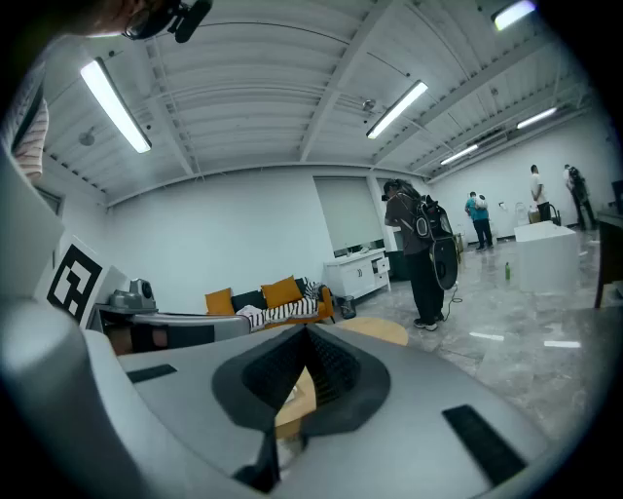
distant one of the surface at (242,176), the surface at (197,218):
the surface at (242,176)
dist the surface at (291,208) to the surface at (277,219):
1 foot
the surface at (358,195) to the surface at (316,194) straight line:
4 feet
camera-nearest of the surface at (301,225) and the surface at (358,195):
the surface at (301,225)
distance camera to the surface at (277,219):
8 feet
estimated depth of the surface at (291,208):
8 feet
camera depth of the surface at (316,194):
9 feet
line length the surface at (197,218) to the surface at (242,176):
3 feet
